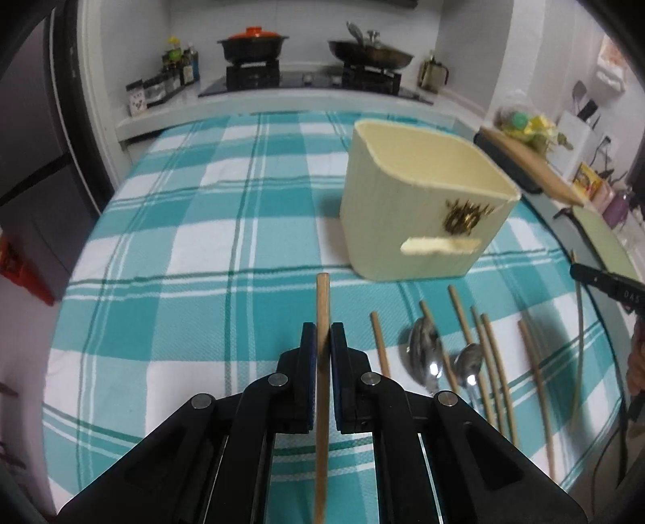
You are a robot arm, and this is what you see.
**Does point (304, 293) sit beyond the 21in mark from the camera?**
no

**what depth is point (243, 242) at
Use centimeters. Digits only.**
27.1

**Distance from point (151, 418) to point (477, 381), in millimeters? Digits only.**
296

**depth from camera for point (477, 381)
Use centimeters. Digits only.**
18.7

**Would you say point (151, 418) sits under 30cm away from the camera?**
yes

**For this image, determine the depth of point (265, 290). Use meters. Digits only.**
0.236

